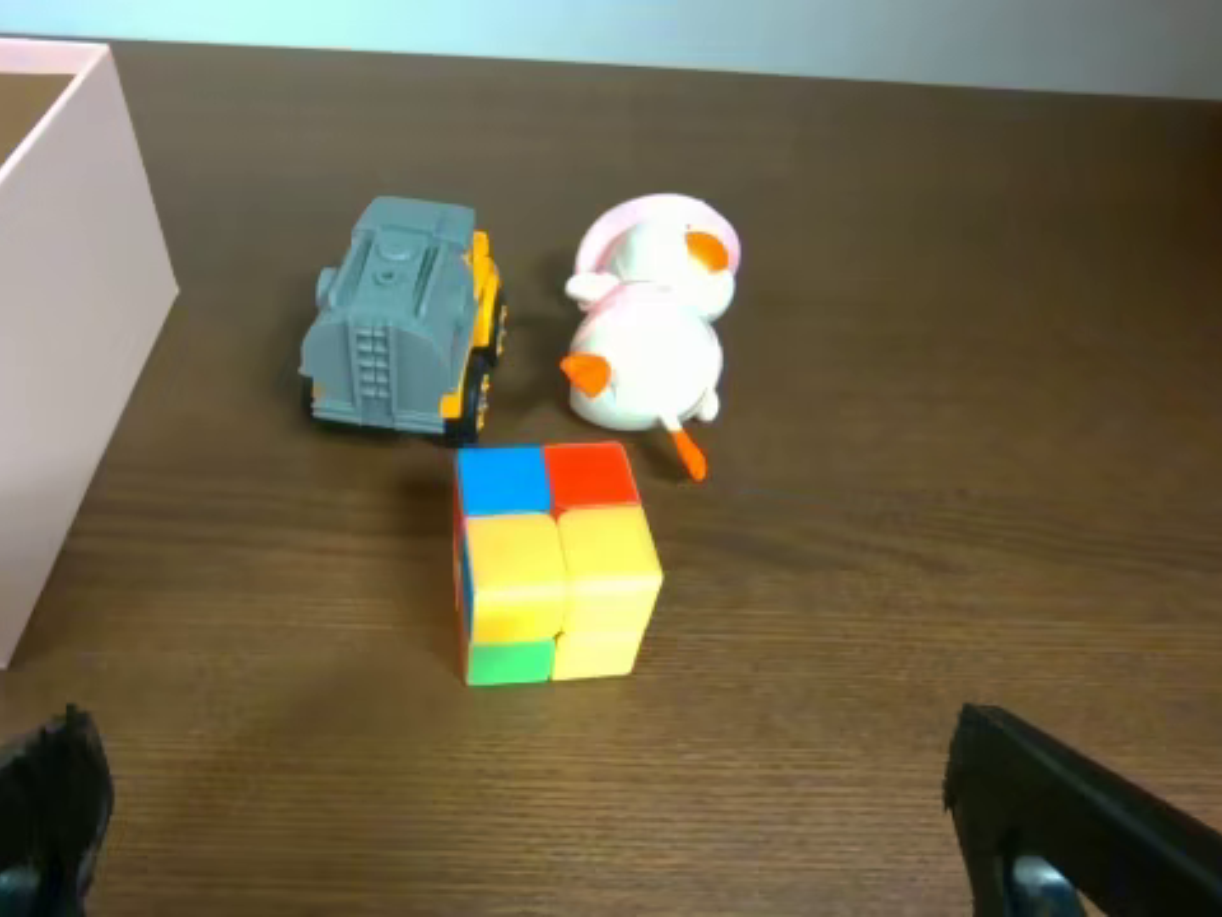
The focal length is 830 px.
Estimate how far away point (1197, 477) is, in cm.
32.3
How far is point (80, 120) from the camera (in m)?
0.263
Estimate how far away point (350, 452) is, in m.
0.304
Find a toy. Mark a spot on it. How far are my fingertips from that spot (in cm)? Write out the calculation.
Where the fingertips would meet: pixel (505, 758), depth ≈ 9.5 cm
Toy: pixel (403, 340), depth ≈ 25.2 cm
Forward = object depth − fingertip depth = 25.2 − 9.5 = 15.7 cm
Right of the fingertips ≈ -3.1 cm
Down from the fingertips ≈ -7.0 cm
Distance = √(forward² + right² + down²) = √(15.7² + (-3.1)² + (-7.0)²) = 17.5 cm
